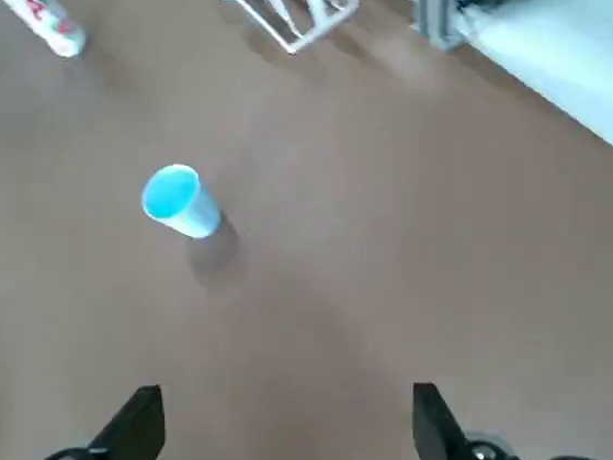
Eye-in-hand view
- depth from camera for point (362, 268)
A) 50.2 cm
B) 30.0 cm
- A
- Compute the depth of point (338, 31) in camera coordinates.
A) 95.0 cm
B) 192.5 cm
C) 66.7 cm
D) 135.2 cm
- C
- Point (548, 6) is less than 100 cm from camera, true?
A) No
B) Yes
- B
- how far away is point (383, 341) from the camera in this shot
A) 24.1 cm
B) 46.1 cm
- B
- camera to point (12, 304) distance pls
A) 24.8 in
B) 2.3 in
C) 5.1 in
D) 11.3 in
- A
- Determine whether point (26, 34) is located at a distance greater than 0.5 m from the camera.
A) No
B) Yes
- B
